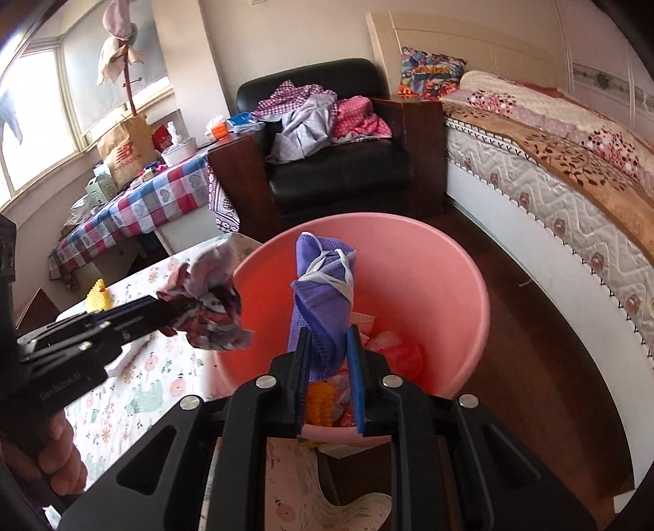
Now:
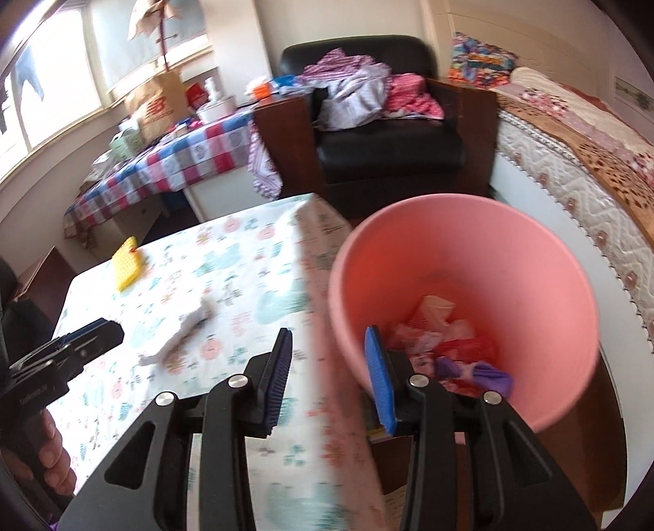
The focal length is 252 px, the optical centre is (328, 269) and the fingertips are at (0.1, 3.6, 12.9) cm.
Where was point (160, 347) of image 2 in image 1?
[118, 363]
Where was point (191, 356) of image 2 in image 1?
[138, 369]
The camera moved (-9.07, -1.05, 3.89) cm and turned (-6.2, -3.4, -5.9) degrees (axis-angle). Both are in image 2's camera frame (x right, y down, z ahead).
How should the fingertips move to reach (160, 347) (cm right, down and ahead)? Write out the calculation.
In image 1: (118, 363)
Lens distortion: too large to triangulate
Estimated depth: about 19.3 cm
Right of the camera: about -16.0 cm
Down from the camera: about 7.5 cm
Offset = (right, down, depth) - fingertips = (-16.0, 7.5, 19.3) - (0.1, 3.6, 12.9) = (-16.1, 3.9, 6.4) cm
Between the fingers? no
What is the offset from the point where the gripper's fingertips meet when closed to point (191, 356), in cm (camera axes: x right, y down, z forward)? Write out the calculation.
In image 1: (138, 369)
Lens distortion: too large to triangulate
Estimated depth: about 19.7 cm
Right of the camera: about -12.6 cm
Down from the camera: about 8.0 cm
Offset = (right, down, depth) - fingertips = (-12.6, 8.0, 19.7) - (0.1, 3.6, 12.9) = (-12.7, 4.4, 6.8) cm
Between the fingers? no
